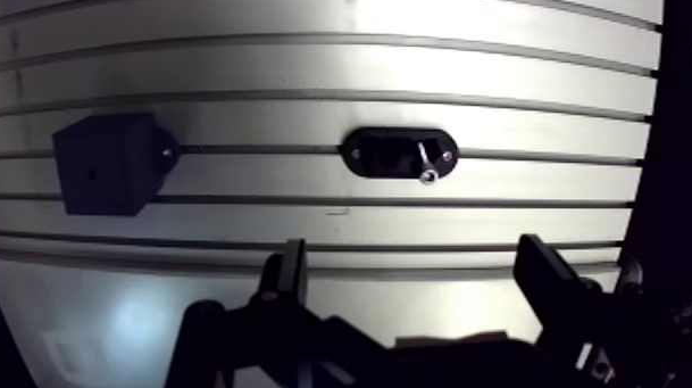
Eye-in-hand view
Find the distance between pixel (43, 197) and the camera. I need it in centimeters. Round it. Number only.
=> 40
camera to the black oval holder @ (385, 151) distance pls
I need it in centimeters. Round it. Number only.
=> 38
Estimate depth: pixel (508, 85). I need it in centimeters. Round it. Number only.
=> 37
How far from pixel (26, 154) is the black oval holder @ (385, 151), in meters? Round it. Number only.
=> 0.38
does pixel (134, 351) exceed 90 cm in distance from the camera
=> no
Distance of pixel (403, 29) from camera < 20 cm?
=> no
